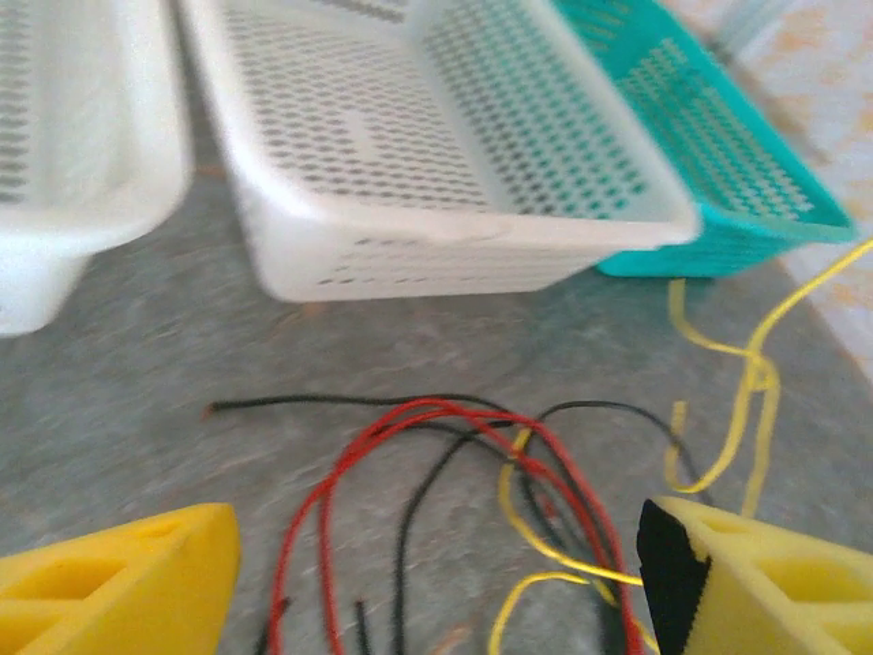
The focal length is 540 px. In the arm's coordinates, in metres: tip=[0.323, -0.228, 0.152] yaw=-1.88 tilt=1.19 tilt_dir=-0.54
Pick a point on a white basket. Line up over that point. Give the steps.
White basket: at (416, 142)
Where the gripper would land: (252, 642)
Gap right in the image ≈ 0.051 m
Gap up in the image ≈ 0.327 m
Image right, in the arm's axes = (cos(yaw), sin(yaw)) = (cos(-1.88), sin(-1.88)) = (-0.304, -0.953)
Image up, in the arm's axes = (-sin(yaw), cos(yaw)) = (0.953, -0.304)
Move = gap right × image right + gap up × image up = 0.051 × (-0.304, -0.953) + 0.327 × (0.953, -0.304) = (0.296, -0.148) m
Goal = tip + move = (0.323, -0.228) + (0.296, -0.148) = (0.619, -0.376) m
Distance to move = √(0.296² + (-0.148)²) = 0.331 m
Lined up to begin with (within 0.02 m)? 0.331 ≥ 0.02, so no
